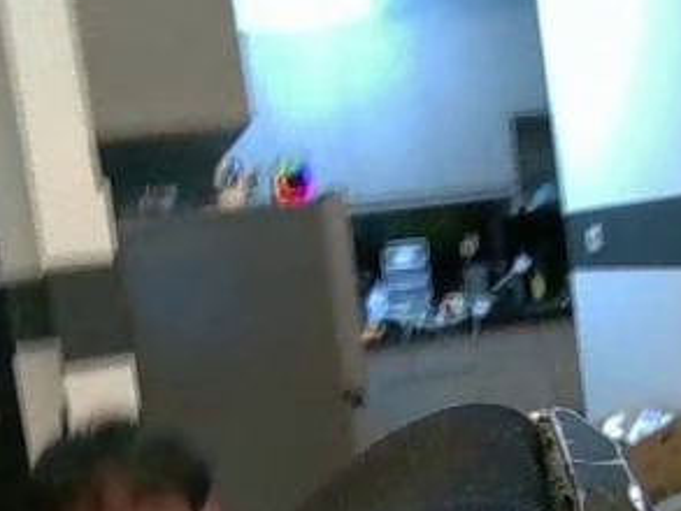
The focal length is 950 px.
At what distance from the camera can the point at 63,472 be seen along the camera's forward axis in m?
0.869

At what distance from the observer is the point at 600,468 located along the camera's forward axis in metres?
0.086

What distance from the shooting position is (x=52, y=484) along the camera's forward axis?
86.6 centimetres

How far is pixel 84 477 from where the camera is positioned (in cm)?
85.8

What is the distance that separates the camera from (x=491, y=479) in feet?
0.268
